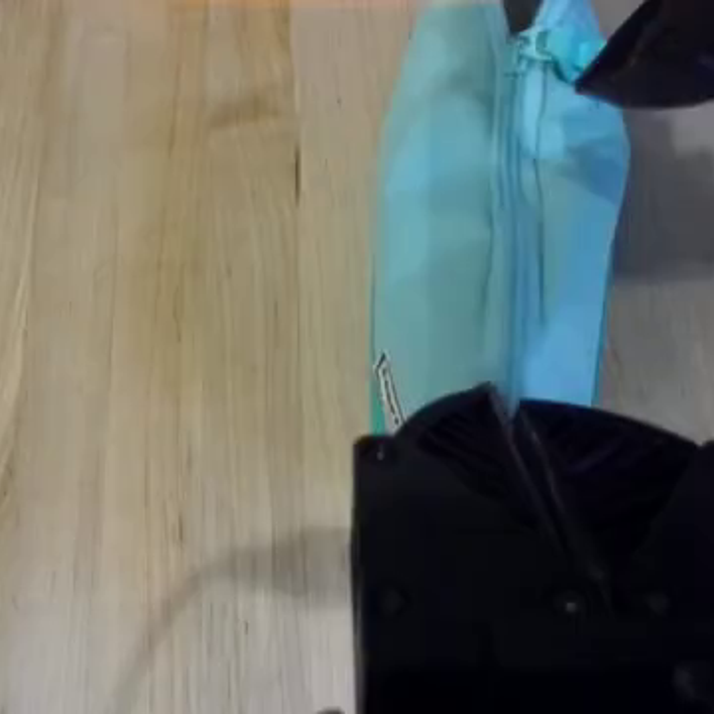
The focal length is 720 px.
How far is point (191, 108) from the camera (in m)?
0.38
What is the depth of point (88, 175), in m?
0.38
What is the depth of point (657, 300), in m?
0.31
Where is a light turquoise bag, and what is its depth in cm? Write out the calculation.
Location: (506, 147)
Edges: (378, 212), (616, 219)
Size in pixels = √((616 − 378)² + (219 − 212)²) = 238 px
Real size ≈ 8.5 cm
Depth = focal length × real size ÷ size in pixels = 720 × 8.5 ÷ 238 = 25.7 cm
